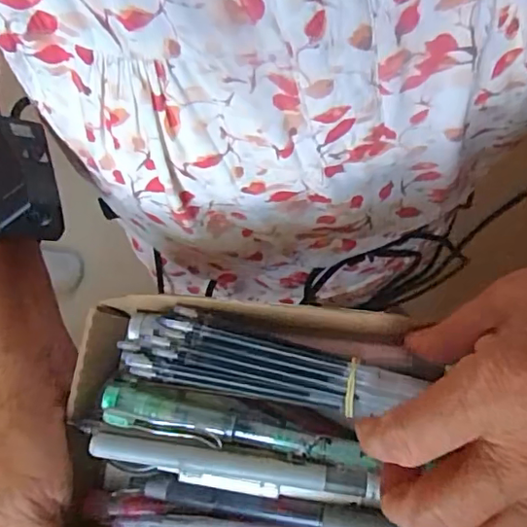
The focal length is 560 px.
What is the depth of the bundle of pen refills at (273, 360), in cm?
24.7
